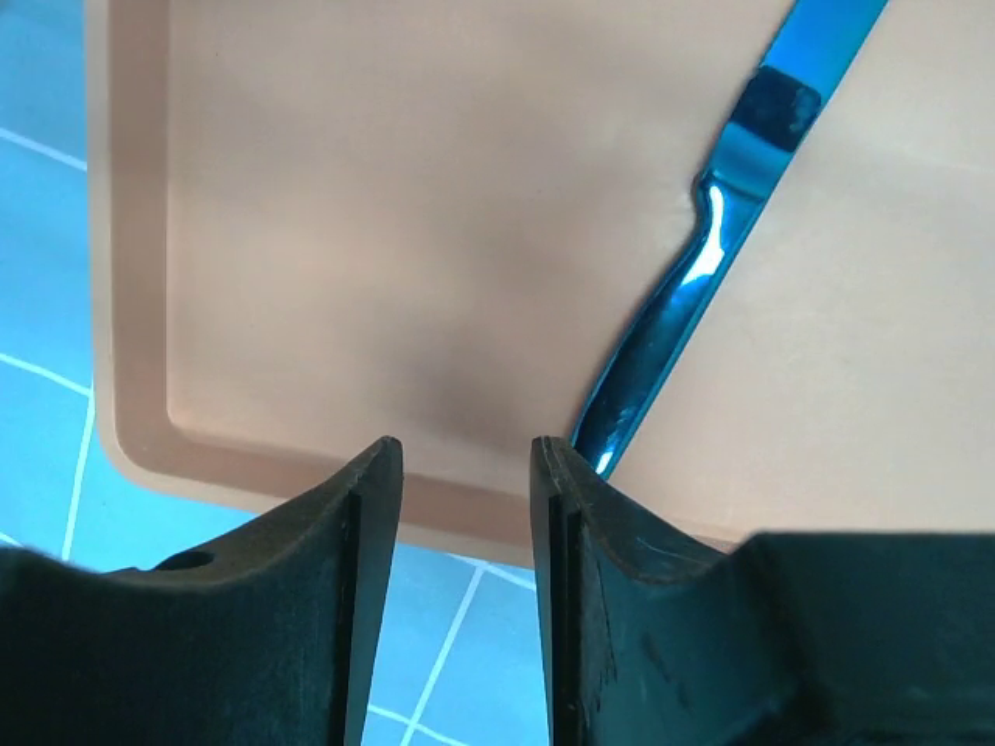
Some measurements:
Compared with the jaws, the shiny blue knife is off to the right.
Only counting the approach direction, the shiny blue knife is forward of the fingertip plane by 7.7 centimeters.
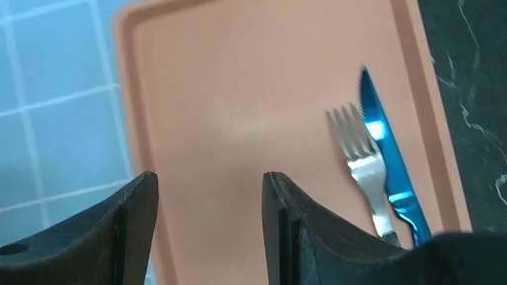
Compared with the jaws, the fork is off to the right.
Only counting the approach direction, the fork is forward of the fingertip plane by 8.2 centimeters.
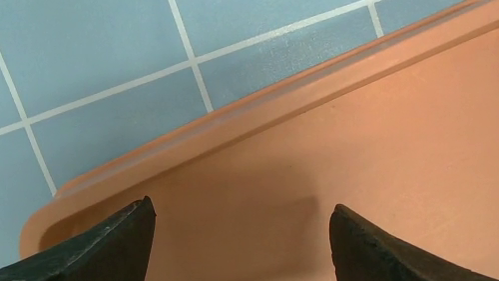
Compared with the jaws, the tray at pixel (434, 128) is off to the right.
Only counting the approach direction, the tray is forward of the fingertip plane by 4.1 centimeters.
